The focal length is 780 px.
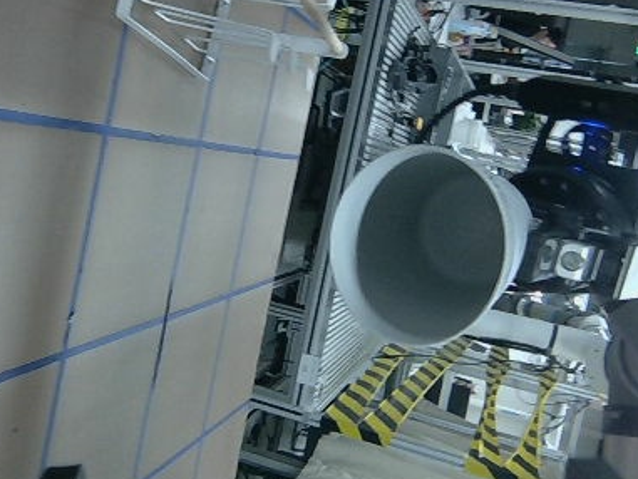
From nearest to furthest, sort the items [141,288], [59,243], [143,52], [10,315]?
[10,315] < [59,243] < [143,52] < [141,288]

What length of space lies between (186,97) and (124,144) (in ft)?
0.507

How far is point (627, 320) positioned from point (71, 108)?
57.1 centimetres

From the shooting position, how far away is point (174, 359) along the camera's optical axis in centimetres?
116.1

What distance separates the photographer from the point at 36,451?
2.889ft

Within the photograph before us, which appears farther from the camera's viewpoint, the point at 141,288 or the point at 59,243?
the point at 141,288

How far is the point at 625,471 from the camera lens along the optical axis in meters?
0.550

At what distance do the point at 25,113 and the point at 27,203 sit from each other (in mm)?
96

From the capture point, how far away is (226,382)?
1372 mm

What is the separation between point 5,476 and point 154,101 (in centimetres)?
47.0

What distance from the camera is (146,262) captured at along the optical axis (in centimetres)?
102.4

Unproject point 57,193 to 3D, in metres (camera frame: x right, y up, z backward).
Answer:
(-0.280, 0.049, -0.815)

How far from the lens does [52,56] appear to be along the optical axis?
2.464 ft

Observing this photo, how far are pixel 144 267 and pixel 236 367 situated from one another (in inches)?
17.08

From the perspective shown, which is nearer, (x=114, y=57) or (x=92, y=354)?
(x=114, y=57)

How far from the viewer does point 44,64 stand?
74.2 cm

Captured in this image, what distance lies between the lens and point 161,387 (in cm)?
113.7

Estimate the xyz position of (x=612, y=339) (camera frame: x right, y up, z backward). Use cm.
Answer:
(19.2, -6.5, -53.0)

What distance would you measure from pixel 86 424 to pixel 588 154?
0.731 meters

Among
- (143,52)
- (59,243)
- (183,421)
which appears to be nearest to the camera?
(59,243)

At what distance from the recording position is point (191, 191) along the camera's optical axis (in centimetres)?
110.5

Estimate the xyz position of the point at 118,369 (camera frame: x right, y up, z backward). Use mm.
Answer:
(-265, -171, -1019)

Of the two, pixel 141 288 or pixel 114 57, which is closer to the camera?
pixel 114 57
